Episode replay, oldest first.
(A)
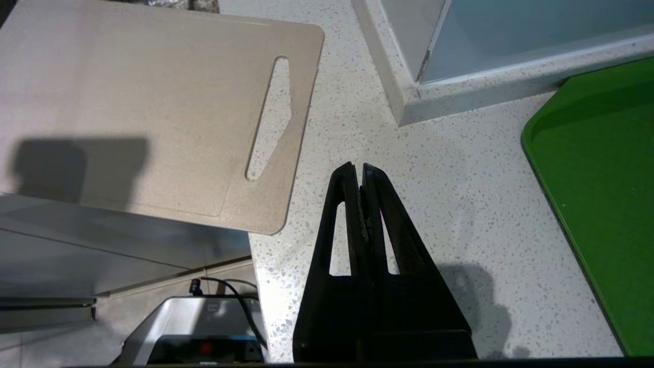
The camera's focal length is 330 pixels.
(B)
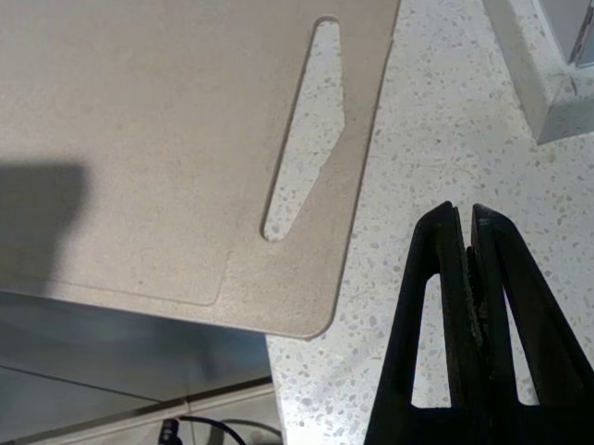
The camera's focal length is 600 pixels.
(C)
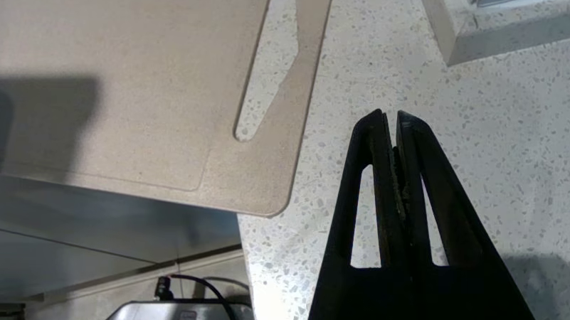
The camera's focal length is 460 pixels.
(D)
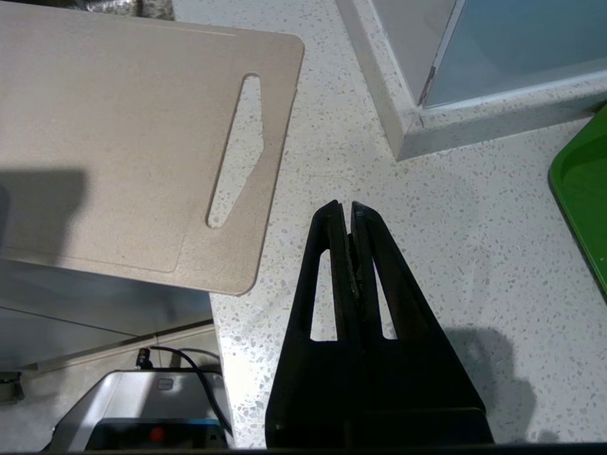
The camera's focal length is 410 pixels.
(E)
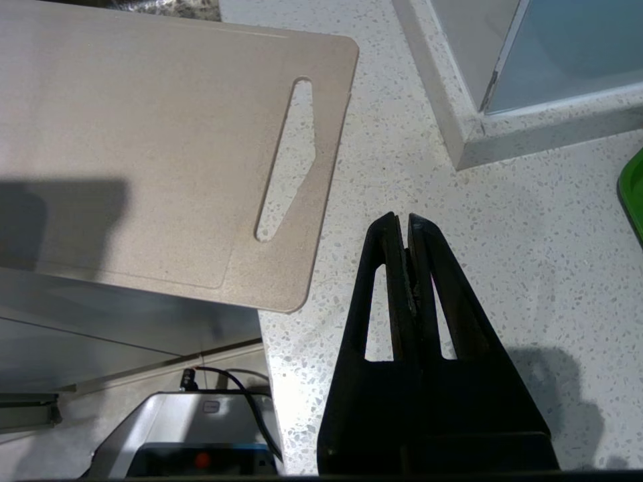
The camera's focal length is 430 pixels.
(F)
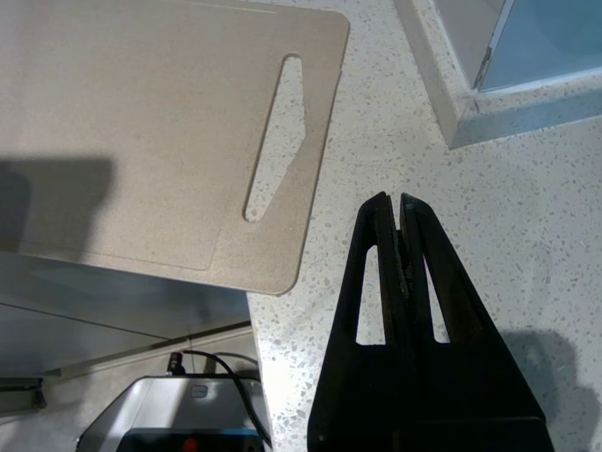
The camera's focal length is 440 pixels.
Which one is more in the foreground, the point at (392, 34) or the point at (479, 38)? point at (479, 38)
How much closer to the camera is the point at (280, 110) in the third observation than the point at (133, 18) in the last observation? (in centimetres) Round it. 7
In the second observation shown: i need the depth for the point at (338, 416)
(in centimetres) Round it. 29
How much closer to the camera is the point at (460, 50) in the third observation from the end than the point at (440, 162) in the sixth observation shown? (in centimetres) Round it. 8
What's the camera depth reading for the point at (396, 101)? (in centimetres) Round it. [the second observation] 36
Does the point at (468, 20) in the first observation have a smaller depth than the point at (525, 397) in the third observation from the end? yep
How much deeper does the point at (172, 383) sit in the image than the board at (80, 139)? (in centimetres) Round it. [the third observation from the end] 61
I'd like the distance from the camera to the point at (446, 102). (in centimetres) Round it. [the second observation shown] 35
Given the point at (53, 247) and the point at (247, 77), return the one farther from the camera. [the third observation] point at (53, 247)
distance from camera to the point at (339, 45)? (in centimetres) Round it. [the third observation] 35
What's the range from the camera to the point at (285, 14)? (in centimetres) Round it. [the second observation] 40
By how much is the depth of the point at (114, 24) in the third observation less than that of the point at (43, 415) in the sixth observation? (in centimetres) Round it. 80
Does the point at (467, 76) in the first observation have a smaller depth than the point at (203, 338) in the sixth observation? yep
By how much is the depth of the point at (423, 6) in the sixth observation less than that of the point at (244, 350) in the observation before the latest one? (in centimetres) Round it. 77
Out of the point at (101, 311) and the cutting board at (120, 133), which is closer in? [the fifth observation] cutting board at (120, 133)
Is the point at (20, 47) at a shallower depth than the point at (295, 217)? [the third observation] nope
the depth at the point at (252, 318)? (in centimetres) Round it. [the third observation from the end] 30
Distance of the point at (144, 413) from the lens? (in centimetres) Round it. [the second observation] 115
